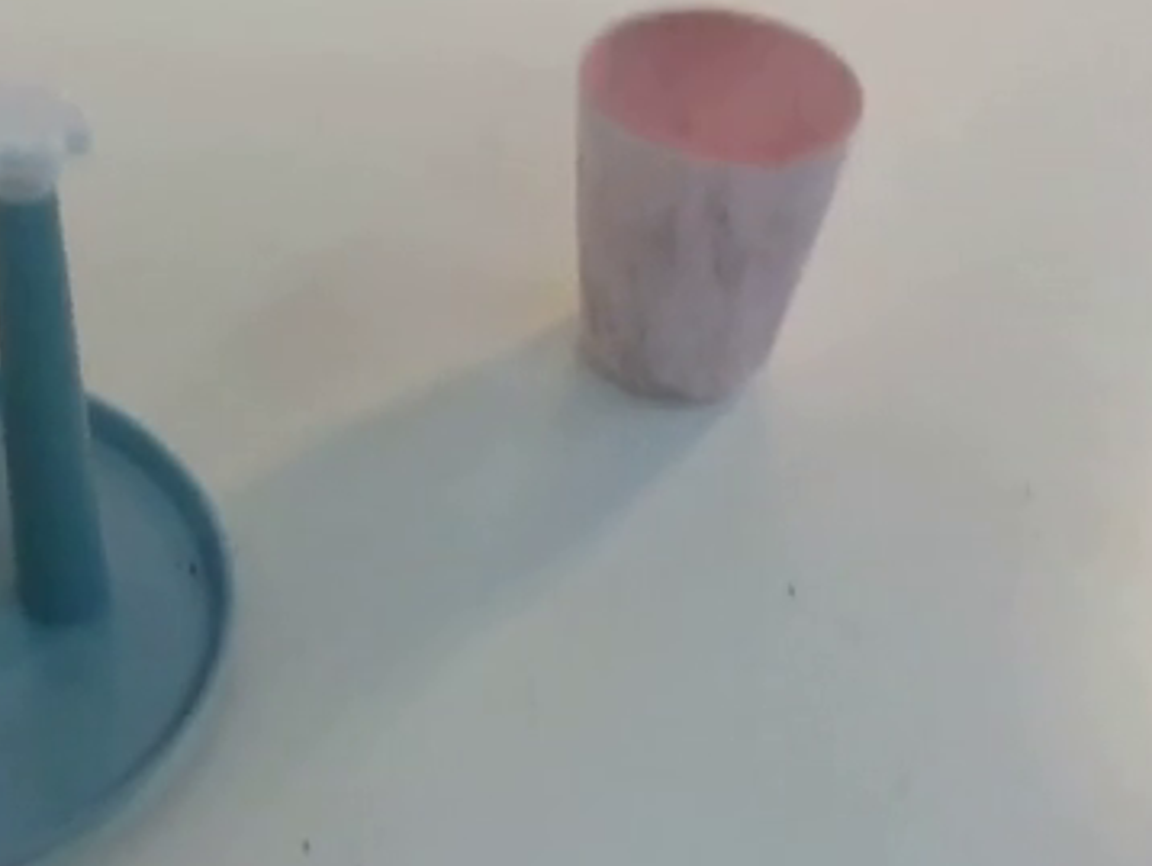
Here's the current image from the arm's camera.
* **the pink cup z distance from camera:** 50.0 centimeters.
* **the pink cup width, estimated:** 6.6 centimeters.
